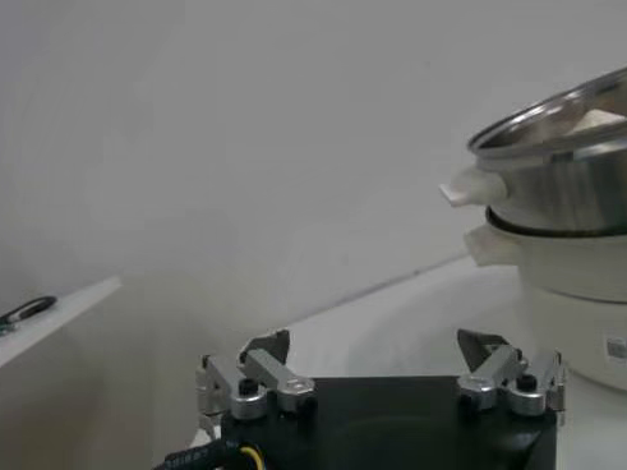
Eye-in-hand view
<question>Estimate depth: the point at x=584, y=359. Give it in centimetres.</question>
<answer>Roughly 32.6 centimetres from the viewpoint.</answer>
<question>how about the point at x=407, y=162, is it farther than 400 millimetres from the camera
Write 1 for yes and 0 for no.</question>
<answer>1</answer>
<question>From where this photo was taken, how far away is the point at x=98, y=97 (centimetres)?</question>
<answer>The depth is 67.8 centimetres.</answer>
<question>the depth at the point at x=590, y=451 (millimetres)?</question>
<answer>Approximately 289 millimetres.</answer>
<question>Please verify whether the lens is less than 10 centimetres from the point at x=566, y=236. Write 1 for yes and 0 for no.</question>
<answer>0</answer>
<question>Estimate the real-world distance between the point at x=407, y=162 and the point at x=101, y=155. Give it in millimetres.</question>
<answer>Close to 497 millimetres.</answer>
